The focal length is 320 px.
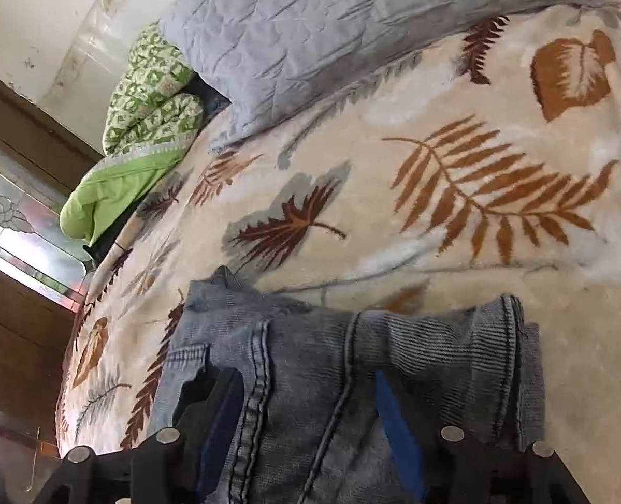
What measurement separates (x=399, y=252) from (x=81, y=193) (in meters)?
0.676

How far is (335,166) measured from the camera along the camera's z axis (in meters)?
0.290

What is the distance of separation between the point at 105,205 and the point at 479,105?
69.2 centimetres

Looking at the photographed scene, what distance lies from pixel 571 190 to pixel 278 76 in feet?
1.171

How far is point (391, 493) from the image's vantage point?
88 mm

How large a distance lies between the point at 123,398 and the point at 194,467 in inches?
12.08

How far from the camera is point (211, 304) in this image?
19.9 cm

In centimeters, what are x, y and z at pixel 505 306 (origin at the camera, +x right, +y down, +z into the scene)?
(7.2, 1.8, 10.0)

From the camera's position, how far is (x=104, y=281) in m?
0.554

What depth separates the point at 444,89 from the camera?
0.857 feet

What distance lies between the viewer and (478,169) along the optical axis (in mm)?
193

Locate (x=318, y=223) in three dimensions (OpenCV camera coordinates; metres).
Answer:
(0.007, -0.023, 0.257)

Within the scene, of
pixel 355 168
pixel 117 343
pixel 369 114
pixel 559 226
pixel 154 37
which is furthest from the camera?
pixel 154 37

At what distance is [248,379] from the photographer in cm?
13.6

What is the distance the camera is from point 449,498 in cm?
4.8

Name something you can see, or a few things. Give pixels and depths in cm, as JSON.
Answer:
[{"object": "seamed denim", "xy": [352, 364], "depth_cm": 11.9}]

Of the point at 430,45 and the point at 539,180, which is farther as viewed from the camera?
the point at 430,45

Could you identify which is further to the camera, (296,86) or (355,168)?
(296,86)
